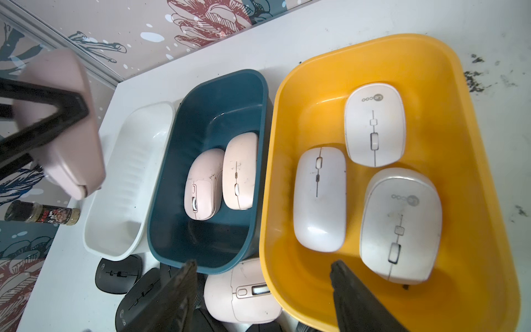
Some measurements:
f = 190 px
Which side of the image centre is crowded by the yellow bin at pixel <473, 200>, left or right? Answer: right
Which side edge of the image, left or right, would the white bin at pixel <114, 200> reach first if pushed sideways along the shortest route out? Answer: left
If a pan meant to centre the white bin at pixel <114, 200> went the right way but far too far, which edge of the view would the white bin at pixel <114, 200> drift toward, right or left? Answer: right
